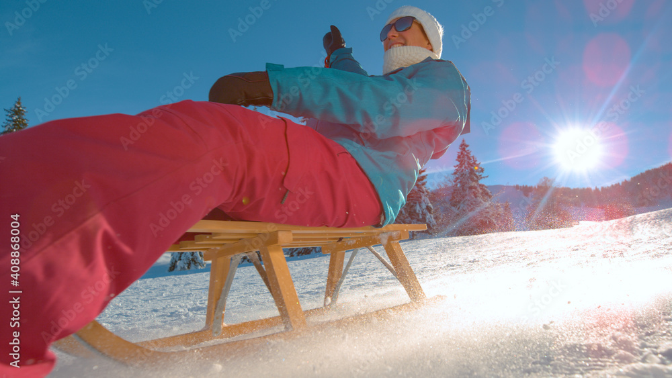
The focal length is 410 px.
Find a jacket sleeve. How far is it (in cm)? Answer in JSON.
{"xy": [375, 97], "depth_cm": 98.1}
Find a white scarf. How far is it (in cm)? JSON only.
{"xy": [404, 57], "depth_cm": 131.7}
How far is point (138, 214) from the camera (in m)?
0.63
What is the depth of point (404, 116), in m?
1.01
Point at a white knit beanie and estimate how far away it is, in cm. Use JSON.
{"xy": [426, 25], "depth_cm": 141.0}
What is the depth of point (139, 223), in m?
0.63
